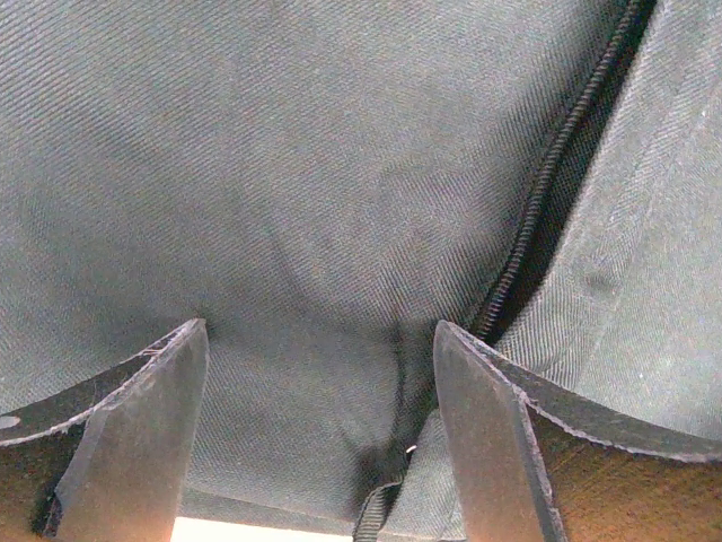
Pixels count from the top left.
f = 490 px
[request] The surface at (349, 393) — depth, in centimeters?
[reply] 16.0 cm
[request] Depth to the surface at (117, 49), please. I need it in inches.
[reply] 4.7 in
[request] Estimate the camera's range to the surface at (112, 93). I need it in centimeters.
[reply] 12.2 cm
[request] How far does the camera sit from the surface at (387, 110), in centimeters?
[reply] 13.7 cm
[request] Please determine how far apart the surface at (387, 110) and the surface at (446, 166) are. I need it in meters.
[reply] 0.023 m
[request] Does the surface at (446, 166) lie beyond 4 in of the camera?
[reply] yes
